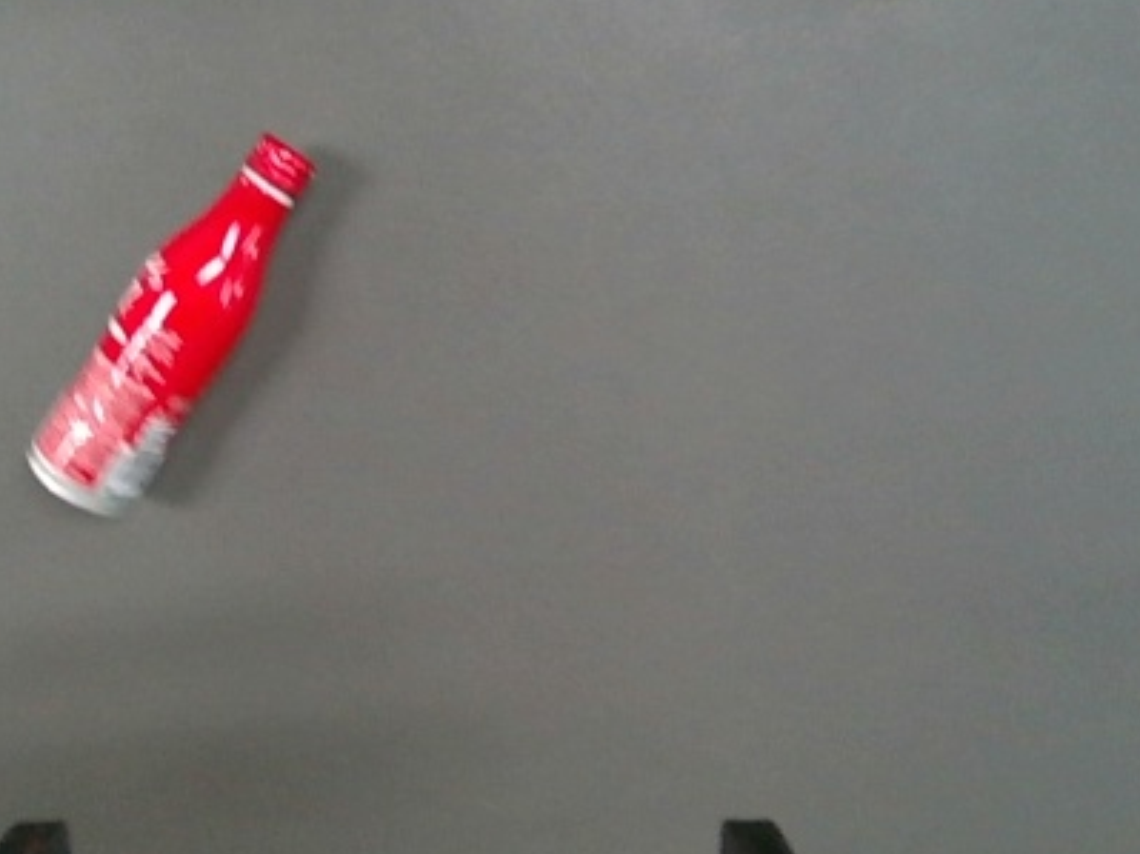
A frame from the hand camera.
What is the longest dimension of the bottle?
A) 18.7cm
B) 9.4cm
Answer:
A)
What's the grasp width for the bottle?
A) 2.7cm
B) 1.4cm
C) 5.0cm
Answer:
C)
